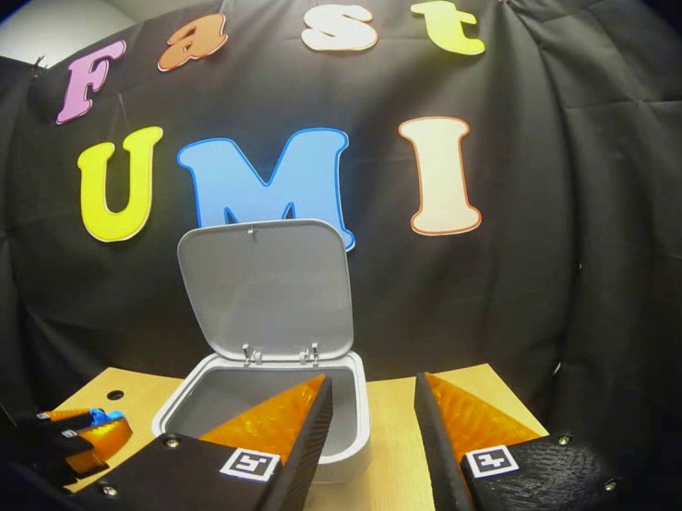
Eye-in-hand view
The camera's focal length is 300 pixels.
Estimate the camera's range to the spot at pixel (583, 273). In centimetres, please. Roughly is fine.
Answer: 58 centimetres.
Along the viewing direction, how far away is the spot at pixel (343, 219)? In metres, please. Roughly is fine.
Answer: About 0.60 metres from the camera.
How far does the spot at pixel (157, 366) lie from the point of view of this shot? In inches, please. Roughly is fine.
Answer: That's 25 inches.
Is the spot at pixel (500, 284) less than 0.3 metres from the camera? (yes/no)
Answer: No
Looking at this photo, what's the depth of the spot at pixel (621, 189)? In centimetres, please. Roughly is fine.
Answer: The spot at pixel (621, 189) sits about 44 centimetres away.
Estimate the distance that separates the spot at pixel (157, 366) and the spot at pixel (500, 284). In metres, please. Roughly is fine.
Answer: Just about 0.93 metres.
